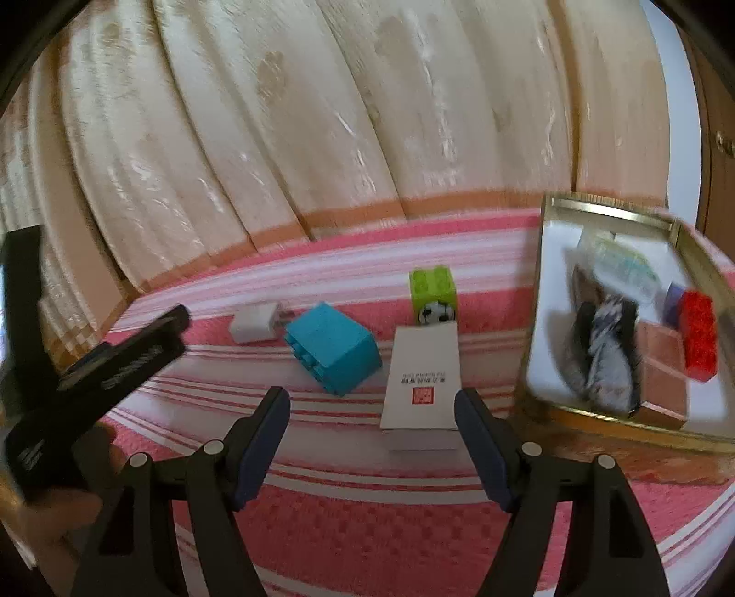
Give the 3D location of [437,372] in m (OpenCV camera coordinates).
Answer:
(0.036, 0.031, 0.149)

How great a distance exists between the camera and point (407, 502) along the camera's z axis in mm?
119

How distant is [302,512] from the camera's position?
0.405 feet

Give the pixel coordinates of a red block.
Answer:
(698, 340)

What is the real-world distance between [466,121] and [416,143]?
0.248 ft

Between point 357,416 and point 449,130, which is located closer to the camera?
point 357,416

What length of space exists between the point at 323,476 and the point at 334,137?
1.189 ft

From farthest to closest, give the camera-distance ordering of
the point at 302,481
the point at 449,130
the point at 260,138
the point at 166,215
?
the point at 166,215, the point at 260,138, the point at 449,130, the point at 302,481

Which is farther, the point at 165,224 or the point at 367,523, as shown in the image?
the point at 165,224

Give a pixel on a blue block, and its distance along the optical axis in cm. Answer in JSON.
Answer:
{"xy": [336, 354], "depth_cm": 17.2}

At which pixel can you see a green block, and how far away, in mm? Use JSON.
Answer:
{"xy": [433, 294], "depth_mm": 186}

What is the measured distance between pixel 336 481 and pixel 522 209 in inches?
15.97

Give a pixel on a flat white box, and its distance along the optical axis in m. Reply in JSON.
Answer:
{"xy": [423, 381], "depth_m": 0.146}

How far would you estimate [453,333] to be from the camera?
0.552 ft

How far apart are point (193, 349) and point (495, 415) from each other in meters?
0.299

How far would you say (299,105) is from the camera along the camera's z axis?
0.928 ft

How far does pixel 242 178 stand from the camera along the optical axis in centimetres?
33.8

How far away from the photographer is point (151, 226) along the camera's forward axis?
1.299ft

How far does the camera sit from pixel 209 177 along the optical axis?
33.7 centimetres

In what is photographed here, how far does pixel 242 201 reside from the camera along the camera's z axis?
0.366 meters

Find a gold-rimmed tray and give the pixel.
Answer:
[607, 420]

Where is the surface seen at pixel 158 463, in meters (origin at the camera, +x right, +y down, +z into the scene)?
(-0.068, 0.047, 0.062)

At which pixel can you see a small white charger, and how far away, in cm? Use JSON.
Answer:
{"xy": [256, 324], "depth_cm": 24.0}
